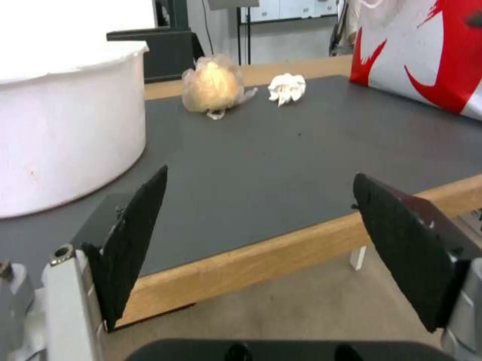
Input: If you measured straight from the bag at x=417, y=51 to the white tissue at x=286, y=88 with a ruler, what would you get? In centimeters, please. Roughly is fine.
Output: About 19 centimeters.
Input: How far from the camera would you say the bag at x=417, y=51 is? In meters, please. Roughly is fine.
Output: About 0.36 meters.
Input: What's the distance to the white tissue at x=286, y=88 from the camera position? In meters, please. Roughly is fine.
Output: About 0.41 meters.
